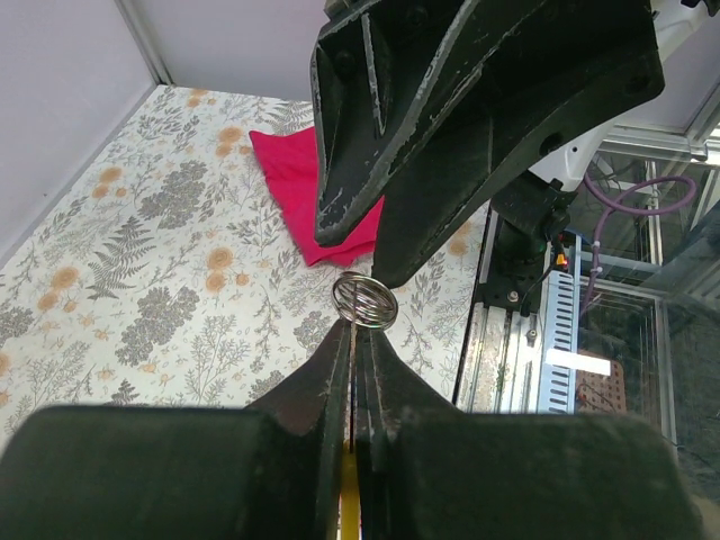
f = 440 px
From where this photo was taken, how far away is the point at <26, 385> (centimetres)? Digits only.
56.0
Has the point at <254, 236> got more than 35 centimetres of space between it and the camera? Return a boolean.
true
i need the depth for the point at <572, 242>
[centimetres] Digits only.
62.0
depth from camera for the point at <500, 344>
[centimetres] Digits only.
54.4
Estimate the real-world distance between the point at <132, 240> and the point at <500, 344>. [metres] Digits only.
0.567
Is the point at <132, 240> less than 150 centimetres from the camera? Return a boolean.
true
